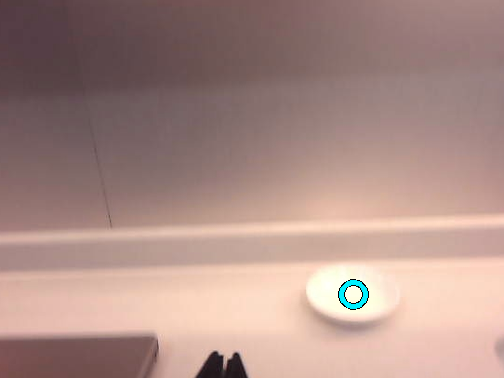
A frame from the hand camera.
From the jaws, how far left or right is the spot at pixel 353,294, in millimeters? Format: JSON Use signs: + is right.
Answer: {"right_mm": 104}
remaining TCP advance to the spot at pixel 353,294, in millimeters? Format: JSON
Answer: {"answer_mm": 305}
